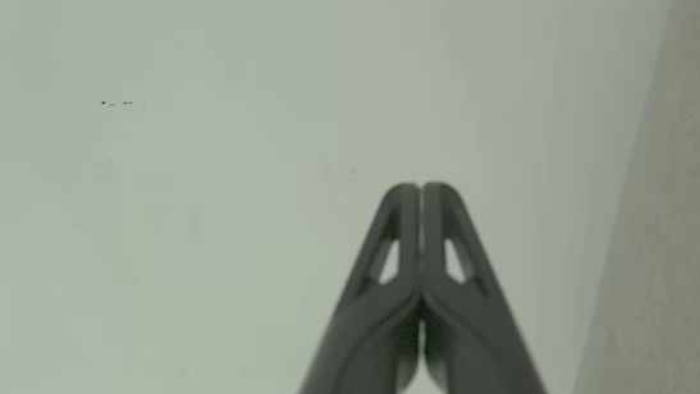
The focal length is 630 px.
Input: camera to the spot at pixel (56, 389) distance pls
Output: About 779 millimeters.
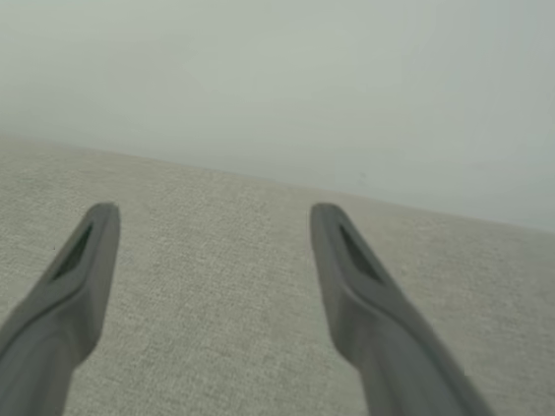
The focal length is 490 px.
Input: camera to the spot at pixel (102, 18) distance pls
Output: About 556 millimeters.
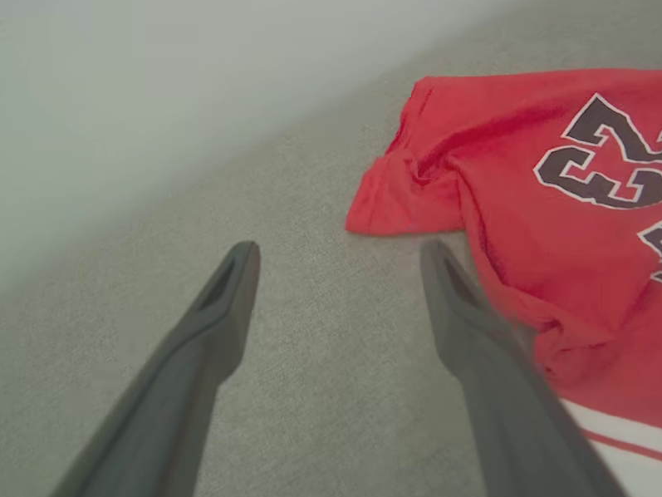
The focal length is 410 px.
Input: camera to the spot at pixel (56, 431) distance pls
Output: About 286 millimeters.
